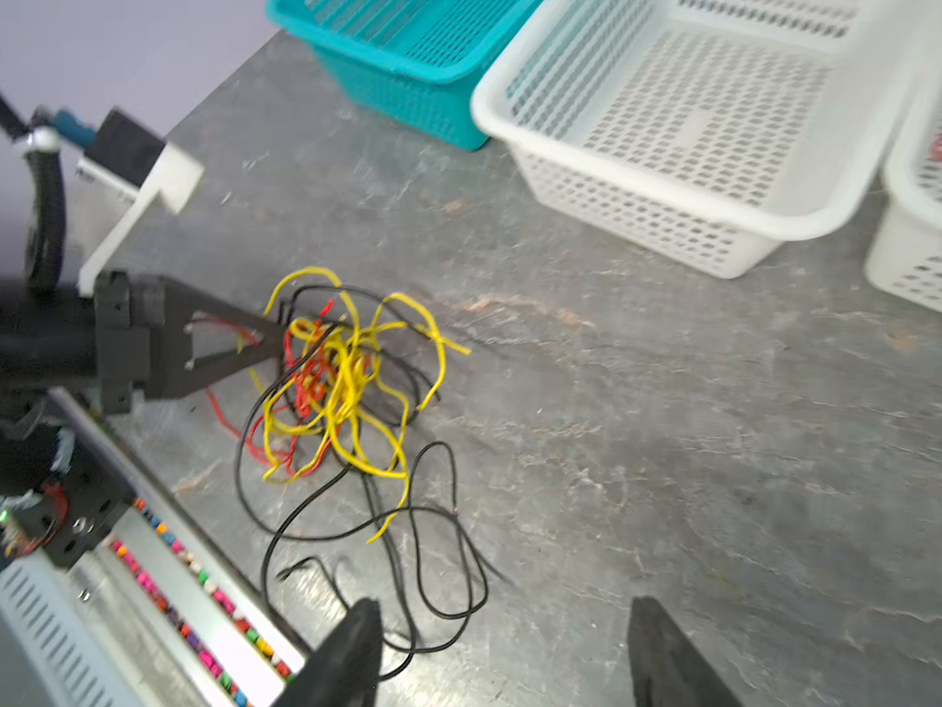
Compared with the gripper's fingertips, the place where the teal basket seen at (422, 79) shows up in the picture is higher.
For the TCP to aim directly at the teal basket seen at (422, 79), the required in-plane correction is 2.4 in left and 5.0 in up.
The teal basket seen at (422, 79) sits 13.8 in from the camera.
